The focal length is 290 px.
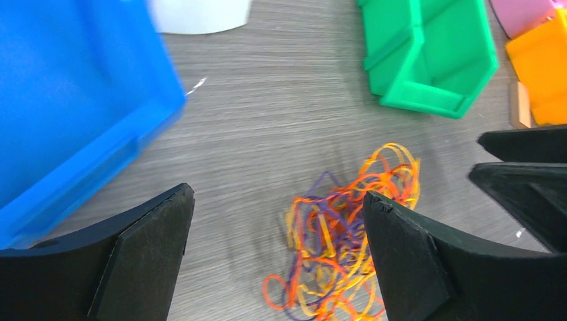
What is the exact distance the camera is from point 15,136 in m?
0.187

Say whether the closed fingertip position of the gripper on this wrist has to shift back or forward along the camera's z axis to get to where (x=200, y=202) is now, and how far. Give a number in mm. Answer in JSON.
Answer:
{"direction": "forward", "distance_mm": 78}

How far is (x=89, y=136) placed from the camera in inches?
8.07

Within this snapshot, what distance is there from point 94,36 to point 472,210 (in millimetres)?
418

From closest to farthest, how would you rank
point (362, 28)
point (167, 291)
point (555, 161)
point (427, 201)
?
point (167, 291) → point (555, 161) → point (427, 201) → point (362, 28)

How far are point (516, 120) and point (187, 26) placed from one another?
47.8cm

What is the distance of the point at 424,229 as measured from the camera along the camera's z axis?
3.54 inches

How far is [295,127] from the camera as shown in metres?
0.280

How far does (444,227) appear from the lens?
9.4 centimetres

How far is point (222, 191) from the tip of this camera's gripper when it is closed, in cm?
9.9

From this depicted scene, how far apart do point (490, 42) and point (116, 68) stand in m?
0.367

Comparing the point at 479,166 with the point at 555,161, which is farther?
the point at 555,161

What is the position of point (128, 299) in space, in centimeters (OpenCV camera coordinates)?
(-4.7, 4.2, 8.6)

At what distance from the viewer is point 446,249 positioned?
0.243 feet

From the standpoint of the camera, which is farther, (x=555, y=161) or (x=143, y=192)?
(x=555, y=161)

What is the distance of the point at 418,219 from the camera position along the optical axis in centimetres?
9.9

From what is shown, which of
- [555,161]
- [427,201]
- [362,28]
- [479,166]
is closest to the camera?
[479,166]

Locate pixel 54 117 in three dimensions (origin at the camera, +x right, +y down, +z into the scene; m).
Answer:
(-0.159, -0.030, 0.199)

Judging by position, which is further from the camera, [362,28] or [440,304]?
[362,28]

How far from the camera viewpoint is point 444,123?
1.228 ft

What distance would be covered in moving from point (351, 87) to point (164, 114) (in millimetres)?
215

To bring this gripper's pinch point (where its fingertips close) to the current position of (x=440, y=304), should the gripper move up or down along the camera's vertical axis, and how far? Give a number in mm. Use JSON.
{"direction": "down", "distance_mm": 20}

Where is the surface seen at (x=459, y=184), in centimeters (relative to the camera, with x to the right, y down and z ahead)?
(21.9, 3.0, 35.8)

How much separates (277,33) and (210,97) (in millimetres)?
107

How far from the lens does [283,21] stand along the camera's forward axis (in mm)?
305

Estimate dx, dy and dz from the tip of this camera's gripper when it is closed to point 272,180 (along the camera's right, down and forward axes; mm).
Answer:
(-7, -1, 108)
